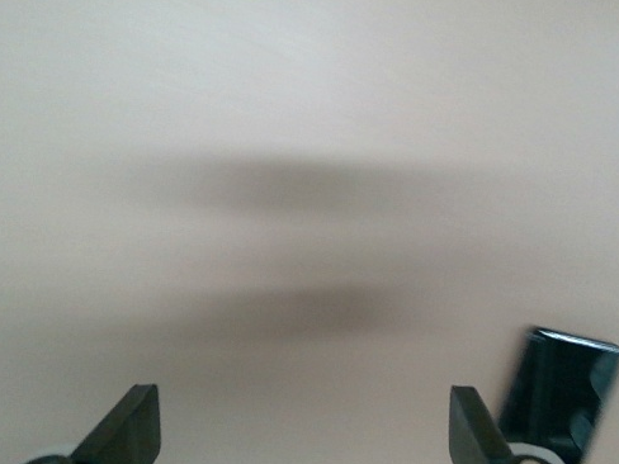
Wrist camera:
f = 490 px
Find the distance between the spot at <301, 13> and the camera. Measure in centimetres.
Answer: Close to 27.6 cm.
Camera-to-spot at <471, 150> range? Measure in centimetres.
Answer: About 30.1 cm from the camera.
Estimate the camera's range to the spot at <453, 290>. Measure in centimetres.
Answer: About 32.4 cm from the camera.
Which has the lower depth value, the spot at <278, 403> or the spot at <338, 88>?
Answer: That would be the spot at <338, 88>.
For this image, determine the depth of the spot at <398, 375>. Measure in centimetres.
Answer: Maybe 33.7 cm.
How far do you reckon the spot at <471, 150> is from the spot at <278, 403>? Measure in centimetres.
Answer: Around 21.0 cm.
What depth would a depth sensor at the camera report for the spot at <189, 222>? Measure in centimetres.
Answer: The spot at <189, 222> sits about 30.3 cm away.
need distance the spot at <398, 375> to the spot at <453, 290>
Measure in centimetres.
Answer: Around 7.0 cm, point to point.
